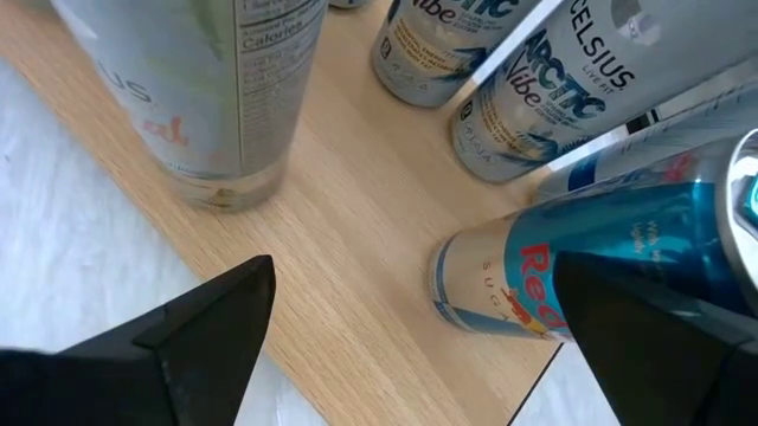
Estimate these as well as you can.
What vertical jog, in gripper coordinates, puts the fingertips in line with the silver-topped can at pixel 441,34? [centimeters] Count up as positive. 6.9
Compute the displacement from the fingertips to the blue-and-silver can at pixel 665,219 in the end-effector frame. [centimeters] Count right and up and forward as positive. [5.3, 2.4, -1.7]
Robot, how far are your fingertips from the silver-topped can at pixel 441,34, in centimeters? 11.3
